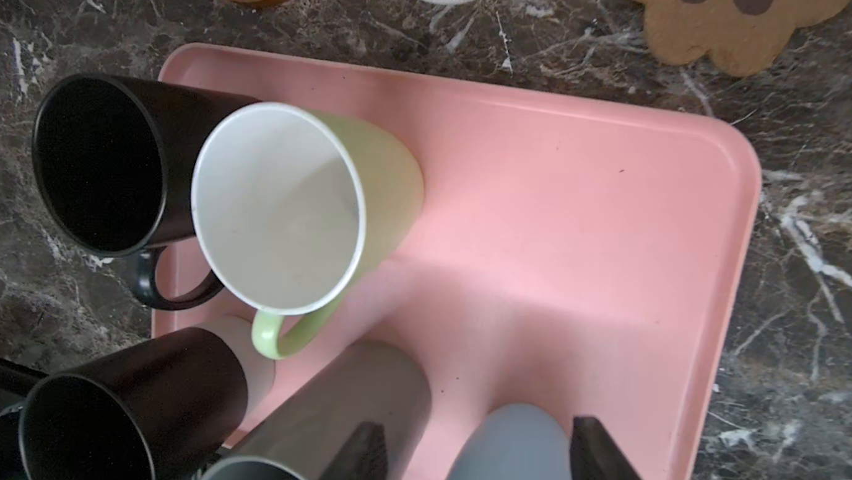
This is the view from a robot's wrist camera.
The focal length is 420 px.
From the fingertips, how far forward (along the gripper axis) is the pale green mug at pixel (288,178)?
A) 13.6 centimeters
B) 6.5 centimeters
A
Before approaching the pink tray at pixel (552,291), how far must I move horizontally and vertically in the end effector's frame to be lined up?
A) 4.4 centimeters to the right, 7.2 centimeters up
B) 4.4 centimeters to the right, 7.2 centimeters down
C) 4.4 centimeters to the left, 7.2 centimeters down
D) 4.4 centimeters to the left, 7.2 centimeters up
B
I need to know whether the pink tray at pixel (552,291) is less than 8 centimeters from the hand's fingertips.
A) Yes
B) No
B
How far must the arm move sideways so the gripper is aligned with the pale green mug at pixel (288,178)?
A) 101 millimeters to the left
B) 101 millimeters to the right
A
